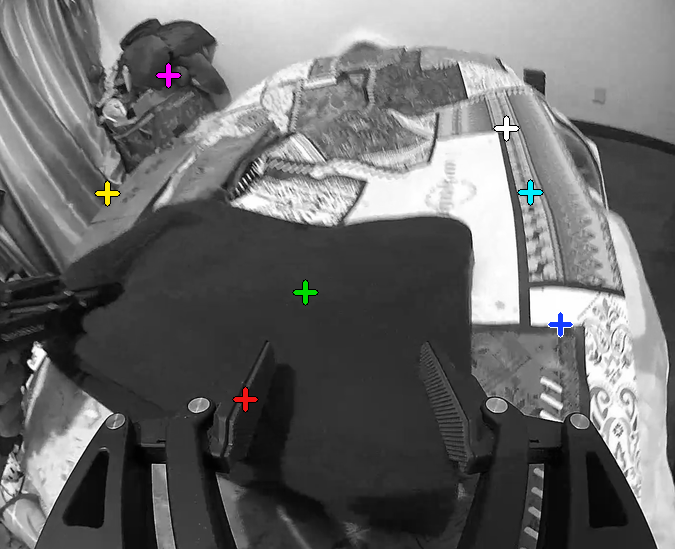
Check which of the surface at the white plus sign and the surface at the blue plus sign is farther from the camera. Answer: the surface at the white plus sign
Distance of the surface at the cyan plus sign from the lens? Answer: about 226 mm
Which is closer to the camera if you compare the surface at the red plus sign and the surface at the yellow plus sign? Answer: the surface at the red plus sign
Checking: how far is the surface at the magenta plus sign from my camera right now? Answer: about 1175 mm
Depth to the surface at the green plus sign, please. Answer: about 174 mm
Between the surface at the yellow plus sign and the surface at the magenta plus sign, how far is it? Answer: about 779 mm
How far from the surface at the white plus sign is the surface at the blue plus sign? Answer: about 306 mm
